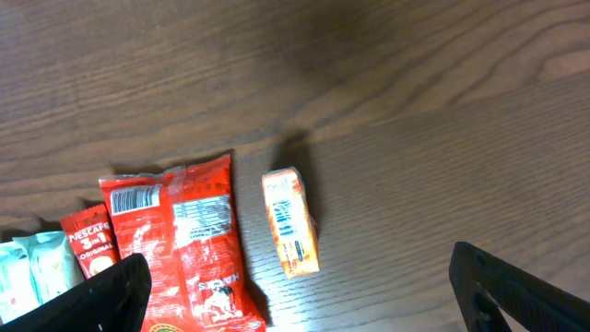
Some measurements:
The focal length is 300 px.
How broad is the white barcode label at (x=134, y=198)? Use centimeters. 1.9
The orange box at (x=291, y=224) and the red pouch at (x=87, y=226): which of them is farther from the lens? red pouch
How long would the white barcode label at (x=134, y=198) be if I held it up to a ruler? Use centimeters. 4.0
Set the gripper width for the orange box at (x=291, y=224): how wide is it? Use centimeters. 2.8
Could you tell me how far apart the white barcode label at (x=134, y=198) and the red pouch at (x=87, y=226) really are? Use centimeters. 4.8
